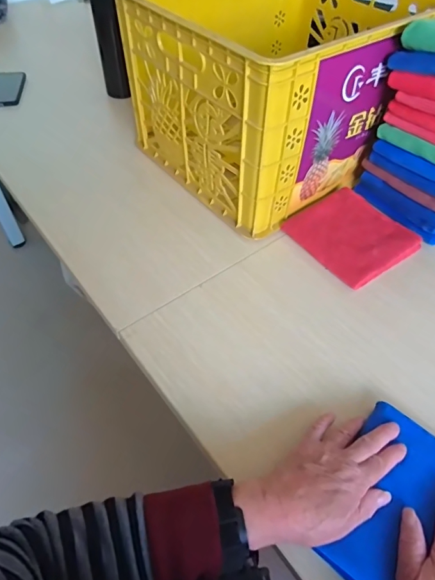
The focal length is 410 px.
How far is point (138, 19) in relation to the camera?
2.064 feet

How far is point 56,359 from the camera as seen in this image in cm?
222.1

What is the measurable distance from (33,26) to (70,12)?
0.502 feet

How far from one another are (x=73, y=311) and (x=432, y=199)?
1.914 meters

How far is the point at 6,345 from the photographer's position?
216.1cm

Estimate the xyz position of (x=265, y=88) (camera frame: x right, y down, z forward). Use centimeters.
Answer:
(5.8, -24.1, 47.9)

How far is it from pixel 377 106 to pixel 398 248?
230mm

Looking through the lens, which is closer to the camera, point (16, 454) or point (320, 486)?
point (320, 486)

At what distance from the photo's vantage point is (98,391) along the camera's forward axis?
2.290 m

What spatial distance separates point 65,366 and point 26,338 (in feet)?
0.811

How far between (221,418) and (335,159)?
450 millimetres

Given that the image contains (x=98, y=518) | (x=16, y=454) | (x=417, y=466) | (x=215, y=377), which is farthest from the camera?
(x=16, y=454)

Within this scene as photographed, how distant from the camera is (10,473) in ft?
7.127

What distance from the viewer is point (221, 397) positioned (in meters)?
0.503

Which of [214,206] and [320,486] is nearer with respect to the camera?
[320,486]

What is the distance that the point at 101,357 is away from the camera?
227.5 centimetres

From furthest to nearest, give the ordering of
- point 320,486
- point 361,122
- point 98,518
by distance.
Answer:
point 361,122
point 320,486
point 98,518

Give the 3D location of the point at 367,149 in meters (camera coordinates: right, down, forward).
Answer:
(0.262, -0.246, 0.700)

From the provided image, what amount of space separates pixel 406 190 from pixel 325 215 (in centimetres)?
13.2

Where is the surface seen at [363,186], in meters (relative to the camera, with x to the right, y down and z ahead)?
(0.273, -0.194, 0.753)

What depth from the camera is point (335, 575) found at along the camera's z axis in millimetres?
384

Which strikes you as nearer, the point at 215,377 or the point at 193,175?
the point at 215,377

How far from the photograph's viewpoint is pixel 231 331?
56.0 cm
